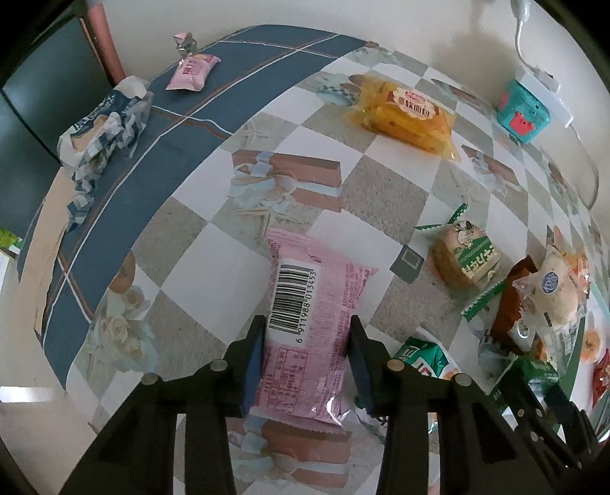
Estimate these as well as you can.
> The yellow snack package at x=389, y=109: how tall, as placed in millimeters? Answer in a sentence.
It stands 45 millimeters high.
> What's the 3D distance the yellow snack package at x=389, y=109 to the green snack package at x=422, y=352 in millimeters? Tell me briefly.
187 millimeters or so.
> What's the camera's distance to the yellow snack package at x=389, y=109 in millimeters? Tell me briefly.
Looks like 159 millimeters.
